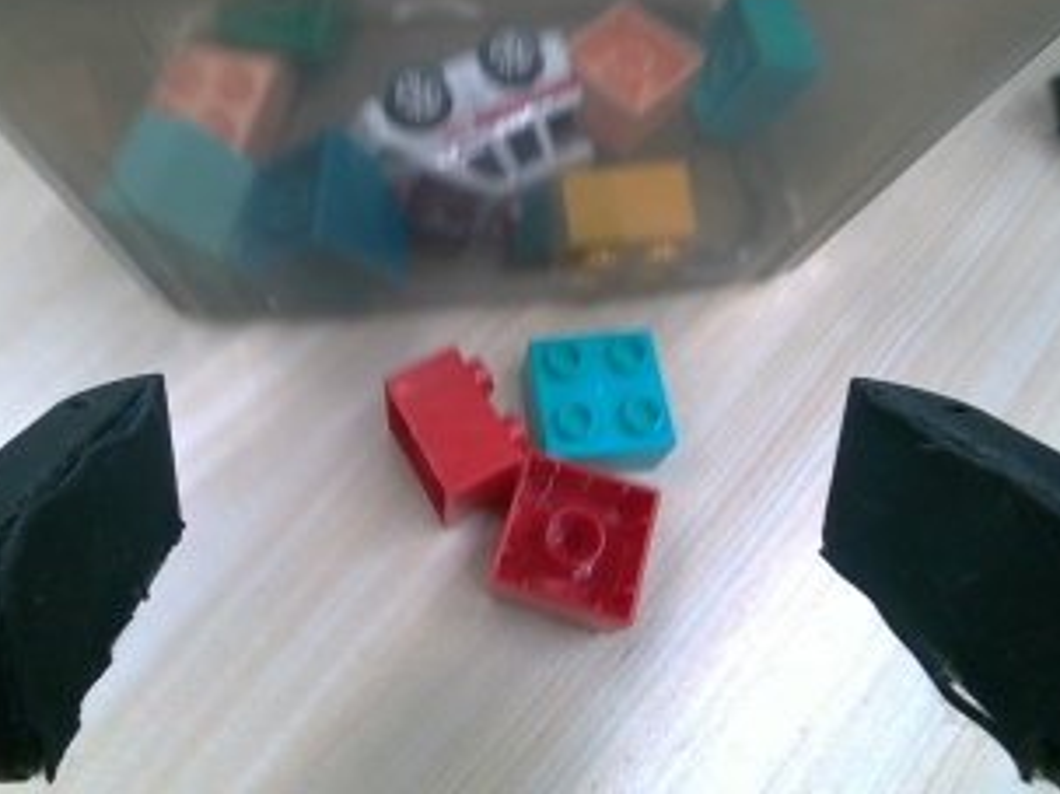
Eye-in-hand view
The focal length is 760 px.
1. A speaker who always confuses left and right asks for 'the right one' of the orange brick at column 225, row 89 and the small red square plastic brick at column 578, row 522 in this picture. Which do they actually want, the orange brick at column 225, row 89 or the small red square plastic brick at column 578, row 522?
the orange brick
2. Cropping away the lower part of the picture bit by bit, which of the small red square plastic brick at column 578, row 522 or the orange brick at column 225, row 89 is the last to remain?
the orange brick
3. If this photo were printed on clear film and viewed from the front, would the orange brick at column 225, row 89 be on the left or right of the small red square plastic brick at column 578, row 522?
left
